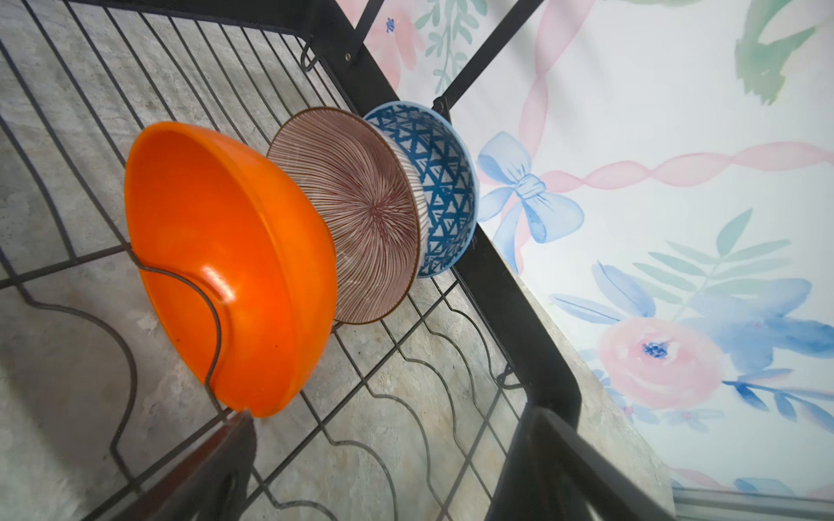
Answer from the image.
[request] Which one, the glossy orange bowl located at (x=216, y=252) or the blue triangle-patterned bowl located at (x=444, y=180), is closer to the gripper's fingertips?
[reply] The glossy orange bowl.
[request] The pink radial-striped bowl located at (x=356, y=212): which way does the glossy orange bowl located at (x=216, y=252) have to move to get there, right or left?
[reply] Right.
